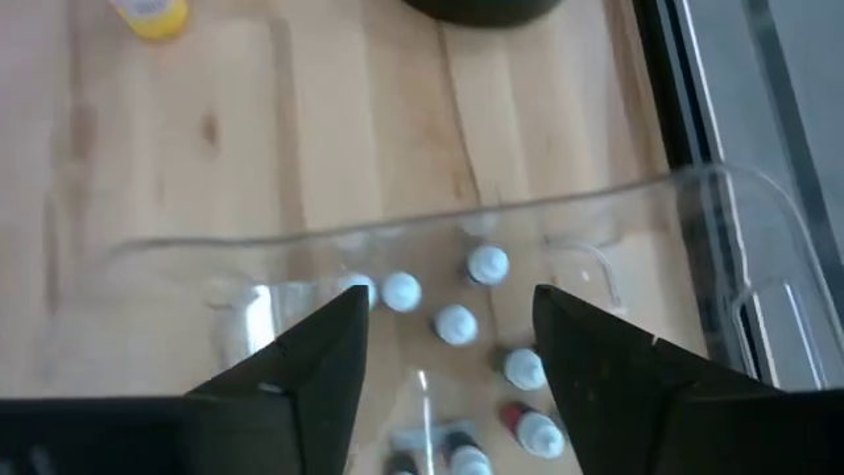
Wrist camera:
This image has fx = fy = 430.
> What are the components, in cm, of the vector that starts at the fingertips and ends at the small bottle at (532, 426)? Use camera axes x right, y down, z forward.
(4.2, 7.1, 8.9)
